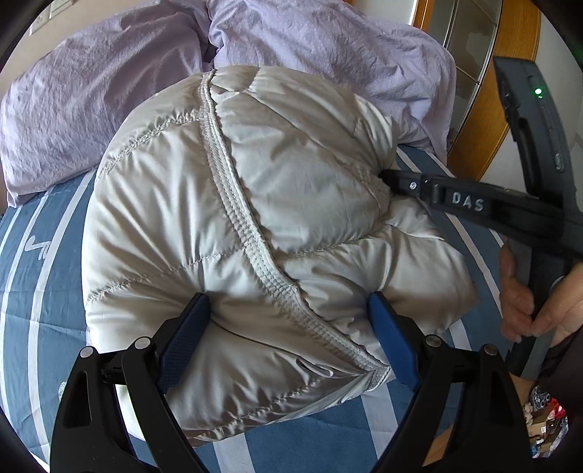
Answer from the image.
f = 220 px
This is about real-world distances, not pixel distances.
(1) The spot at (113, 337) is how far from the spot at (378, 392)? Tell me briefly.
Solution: ~224 mm
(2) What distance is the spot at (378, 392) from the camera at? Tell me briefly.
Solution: Estimated at 171 mm.
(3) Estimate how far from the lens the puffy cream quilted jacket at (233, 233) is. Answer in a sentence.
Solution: That's 105 mm.
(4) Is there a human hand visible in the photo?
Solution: Yes, a hand can be seen at the right side.
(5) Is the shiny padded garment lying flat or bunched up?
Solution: Bunched up
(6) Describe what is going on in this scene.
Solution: Black grippers are at a shiny, pale silver quilted garment above a blue striped bed cover. Greyish-purple pillows lie at the back of the bed, and a person's hand is visible on the right beside one of the black devices.
